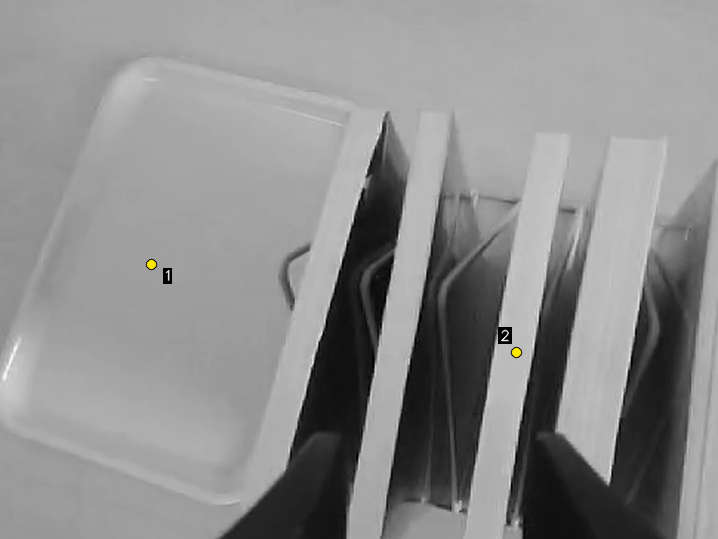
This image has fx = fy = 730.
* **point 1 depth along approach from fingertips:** 348 millimetres.
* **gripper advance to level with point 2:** 99 millimetres.
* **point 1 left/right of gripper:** Left.
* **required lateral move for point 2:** Right.
